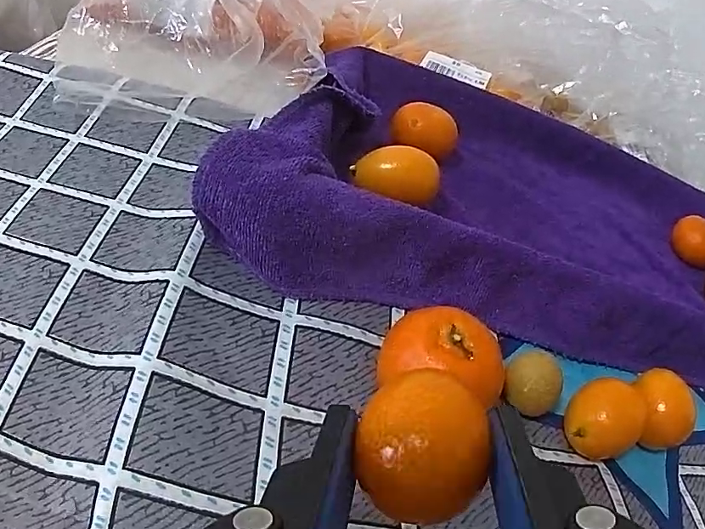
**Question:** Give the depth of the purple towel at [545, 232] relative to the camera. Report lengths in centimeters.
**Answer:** 29.9 centimeters

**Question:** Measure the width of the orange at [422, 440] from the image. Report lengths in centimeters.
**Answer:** 2.8 centimeters

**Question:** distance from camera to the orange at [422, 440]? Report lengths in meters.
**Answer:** 0.101 meters

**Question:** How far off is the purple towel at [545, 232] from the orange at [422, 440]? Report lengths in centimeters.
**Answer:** 22.0 centimeters

